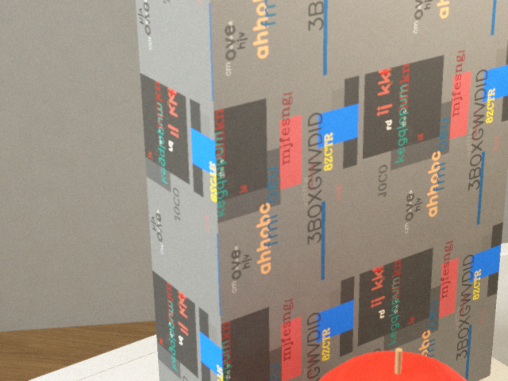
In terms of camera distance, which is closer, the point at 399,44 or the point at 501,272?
the point at 399,44

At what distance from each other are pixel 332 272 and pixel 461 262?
79 millimetres

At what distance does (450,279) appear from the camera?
1.676 feet

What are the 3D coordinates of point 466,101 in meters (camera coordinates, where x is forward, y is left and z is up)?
(0.476, -0.092, 0.038)

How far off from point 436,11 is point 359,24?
4.0cm

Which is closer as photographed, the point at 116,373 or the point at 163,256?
the point at 163,256

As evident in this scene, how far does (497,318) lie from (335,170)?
11.44 inches

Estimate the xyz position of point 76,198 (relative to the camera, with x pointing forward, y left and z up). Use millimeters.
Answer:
(3107, 502, -24)

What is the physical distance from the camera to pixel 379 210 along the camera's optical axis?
1.536 ft

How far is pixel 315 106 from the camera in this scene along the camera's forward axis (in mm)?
428

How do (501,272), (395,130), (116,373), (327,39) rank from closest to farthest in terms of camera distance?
(327,39), (395,130), (116,373), (501,272)

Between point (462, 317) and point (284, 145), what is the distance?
0.15 meters

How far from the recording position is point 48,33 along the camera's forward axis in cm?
290.5

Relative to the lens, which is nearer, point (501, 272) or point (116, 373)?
point (116, 373)

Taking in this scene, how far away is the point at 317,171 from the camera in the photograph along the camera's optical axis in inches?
17.33

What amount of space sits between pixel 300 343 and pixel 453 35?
14.5 centimetres

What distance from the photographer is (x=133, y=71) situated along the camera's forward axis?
297.3 cm

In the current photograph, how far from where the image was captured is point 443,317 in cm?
51.7

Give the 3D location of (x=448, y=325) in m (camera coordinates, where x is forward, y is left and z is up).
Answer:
(0.522, -0.093, -0.064)

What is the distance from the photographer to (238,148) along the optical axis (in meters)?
0.41

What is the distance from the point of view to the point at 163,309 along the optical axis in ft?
1.58

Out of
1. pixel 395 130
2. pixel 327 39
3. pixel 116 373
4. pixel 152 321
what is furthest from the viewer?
pixel 152 321
